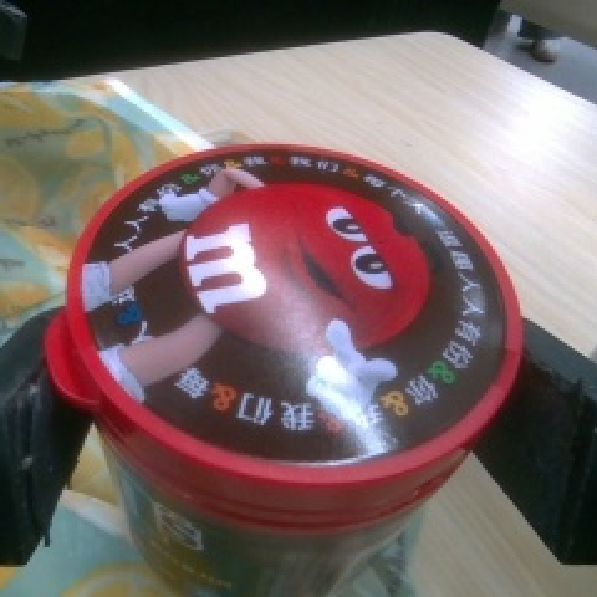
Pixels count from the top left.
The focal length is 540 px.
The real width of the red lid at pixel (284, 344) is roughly 2.4 in.
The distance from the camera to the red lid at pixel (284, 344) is 2.8 in.
